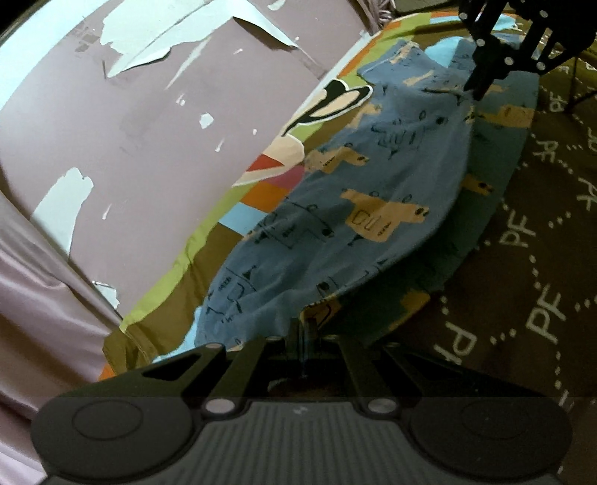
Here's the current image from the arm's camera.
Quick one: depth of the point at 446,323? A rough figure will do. 16cm
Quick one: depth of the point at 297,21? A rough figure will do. 46cm
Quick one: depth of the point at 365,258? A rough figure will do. 19cm
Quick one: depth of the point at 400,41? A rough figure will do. 39cm
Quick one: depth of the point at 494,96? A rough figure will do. 22cm
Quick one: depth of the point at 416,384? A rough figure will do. 7cm
